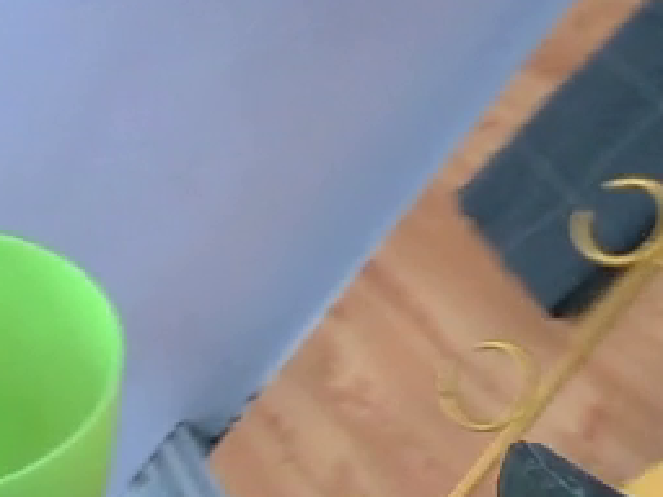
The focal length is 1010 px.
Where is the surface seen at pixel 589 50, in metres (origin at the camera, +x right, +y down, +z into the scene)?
(0.227, -0.174, 0.926)

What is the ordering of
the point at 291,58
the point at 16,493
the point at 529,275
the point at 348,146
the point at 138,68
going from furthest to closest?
the point at 348,146
the point at 291,58
the point at 138,68
the point at 529,275
the point at 16,493

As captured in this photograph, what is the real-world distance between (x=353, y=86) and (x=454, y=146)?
0.414 feet

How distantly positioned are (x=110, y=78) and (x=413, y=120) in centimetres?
31.4

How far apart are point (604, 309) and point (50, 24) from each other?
1.993ft

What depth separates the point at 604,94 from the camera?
0.832 metres

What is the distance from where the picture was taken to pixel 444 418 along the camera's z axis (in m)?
0.825

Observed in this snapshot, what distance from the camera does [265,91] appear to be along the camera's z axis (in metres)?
0.944

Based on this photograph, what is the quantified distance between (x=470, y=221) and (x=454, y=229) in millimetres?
53

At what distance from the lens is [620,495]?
0.120 metres

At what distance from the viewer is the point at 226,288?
1.015 m

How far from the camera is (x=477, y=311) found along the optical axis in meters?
0.859

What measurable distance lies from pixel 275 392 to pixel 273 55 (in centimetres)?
32.0

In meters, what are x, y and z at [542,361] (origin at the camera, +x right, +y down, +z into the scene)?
(0.162, 0.088, 0.787)

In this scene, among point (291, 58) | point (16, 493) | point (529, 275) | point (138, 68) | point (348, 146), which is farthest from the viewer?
point (348, 146)

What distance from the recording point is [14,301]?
263mm

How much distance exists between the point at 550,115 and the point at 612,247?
5.86 inches

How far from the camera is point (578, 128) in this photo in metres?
0.836

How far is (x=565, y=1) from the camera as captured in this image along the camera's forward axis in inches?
39.46

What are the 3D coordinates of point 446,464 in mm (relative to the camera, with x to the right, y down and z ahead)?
(91, 173, 800)

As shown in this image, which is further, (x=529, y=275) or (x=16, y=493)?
(x=529, y=275)

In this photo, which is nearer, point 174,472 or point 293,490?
point 293,490
